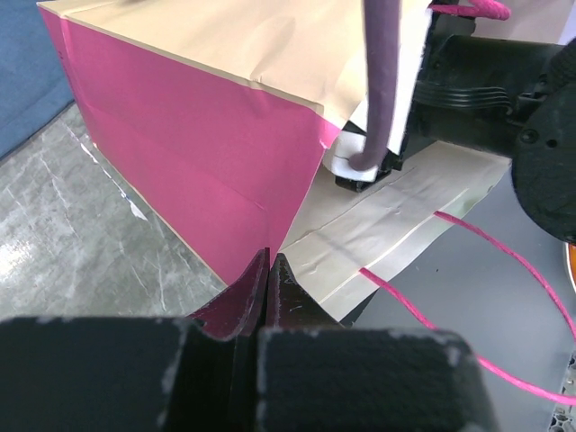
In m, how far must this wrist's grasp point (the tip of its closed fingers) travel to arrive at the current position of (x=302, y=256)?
0.073

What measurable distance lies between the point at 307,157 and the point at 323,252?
118 mm

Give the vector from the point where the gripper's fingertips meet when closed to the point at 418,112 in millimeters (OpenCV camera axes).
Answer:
(78, -75, 42)

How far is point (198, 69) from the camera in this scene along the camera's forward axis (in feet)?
0.435

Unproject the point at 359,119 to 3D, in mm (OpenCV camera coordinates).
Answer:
(26, -36, 126)

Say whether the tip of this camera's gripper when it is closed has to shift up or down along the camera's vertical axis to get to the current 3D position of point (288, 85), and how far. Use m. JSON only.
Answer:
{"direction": "up", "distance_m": 0.060}

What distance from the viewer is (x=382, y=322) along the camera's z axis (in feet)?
1.399

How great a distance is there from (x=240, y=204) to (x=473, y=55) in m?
0.135

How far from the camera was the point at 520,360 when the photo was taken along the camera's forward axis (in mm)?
545

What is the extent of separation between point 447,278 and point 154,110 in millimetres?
458

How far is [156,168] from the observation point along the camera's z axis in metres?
0.195

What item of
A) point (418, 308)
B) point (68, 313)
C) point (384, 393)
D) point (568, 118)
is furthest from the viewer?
point (418, 308)

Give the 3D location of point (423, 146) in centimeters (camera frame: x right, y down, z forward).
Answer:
(8.5, -4.5, 21.8)

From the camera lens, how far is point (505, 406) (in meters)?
0.512

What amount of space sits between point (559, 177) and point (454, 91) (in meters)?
0.080

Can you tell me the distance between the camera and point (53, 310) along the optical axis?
0.278m

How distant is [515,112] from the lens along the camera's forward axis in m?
0.161

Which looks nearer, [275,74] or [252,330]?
[252,330]

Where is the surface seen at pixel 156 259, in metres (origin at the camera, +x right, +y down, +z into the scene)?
(-0.119, 0.038, 0.321)

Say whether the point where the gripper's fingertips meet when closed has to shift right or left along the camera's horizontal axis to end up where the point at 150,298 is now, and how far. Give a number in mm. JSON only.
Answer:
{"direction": "left", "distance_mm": 116}

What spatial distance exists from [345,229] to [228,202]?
103mm

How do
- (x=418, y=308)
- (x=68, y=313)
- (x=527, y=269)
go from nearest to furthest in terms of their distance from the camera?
(x=68, y=313) < (x=418, y=308) < (x=527, y=269)

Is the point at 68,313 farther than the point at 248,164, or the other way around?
the point at 68,313

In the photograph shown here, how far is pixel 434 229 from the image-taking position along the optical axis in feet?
0.744

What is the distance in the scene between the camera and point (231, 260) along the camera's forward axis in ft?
0.580

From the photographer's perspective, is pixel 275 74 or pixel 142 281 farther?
pixel 142 281

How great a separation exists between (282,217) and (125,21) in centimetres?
11.9
